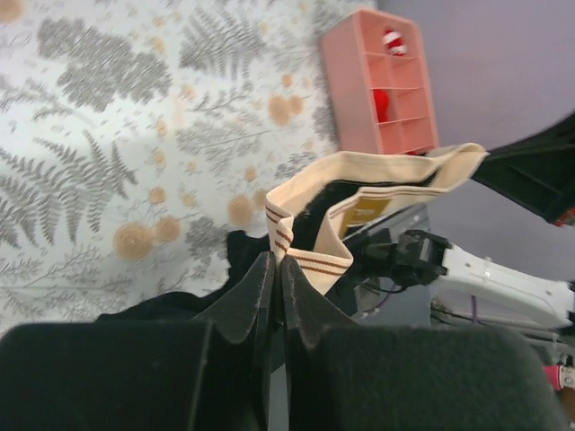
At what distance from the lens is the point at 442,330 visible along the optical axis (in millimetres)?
33

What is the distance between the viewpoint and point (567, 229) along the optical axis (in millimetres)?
678

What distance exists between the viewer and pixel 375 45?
24.53 inches

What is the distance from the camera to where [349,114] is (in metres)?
0.592

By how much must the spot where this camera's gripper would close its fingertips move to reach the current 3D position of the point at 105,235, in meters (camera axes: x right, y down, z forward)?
(-0.174, -0.001, 0.201)

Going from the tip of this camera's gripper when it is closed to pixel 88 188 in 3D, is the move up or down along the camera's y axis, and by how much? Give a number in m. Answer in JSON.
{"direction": "up", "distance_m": 0.048}

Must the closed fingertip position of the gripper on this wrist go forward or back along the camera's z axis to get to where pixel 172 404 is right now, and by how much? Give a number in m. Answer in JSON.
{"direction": "back", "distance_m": 0.116}

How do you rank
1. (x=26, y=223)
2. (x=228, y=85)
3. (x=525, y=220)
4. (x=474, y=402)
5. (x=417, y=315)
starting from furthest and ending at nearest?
(x=417, y=315) → (x=525, y=220) → (x=228, y=85) → (x=26, y=223) → (x=474, y=402)

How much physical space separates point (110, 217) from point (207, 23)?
0.907 ft

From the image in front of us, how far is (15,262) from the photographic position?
29.9 cm

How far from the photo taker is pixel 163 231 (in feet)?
1.293

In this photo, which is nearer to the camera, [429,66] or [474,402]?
[474,402]

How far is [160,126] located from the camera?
0.397 metres

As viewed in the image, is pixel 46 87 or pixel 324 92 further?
pixel 324 92

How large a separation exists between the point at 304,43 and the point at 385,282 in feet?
1.559

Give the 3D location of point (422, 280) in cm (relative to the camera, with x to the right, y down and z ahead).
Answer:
(22.7, 9.9, 55.9)

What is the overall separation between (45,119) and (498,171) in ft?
1.324

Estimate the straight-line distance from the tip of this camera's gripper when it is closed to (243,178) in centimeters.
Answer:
33.8

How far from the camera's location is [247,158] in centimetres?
48.3

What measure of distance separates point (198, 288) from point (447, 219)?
0.650 m

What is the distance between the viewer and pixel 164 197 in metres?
0.397

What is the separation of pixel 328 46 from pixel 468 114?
1.145 feet

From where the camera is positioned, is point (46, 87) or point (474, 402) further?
point (46, 87)

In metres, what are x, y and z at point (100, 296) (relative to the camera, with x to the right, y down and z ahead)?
(-0.177, 0.077, 0.344)

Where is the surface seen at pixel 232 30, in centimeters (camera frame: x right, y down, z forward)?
(-6.5, -25.5, 47.5)

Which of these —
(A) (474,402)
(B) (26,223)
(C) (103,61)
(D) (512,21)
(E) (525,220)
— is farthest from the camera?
(E) (525,220)

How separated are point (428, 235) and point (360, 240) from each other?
12.9 cm
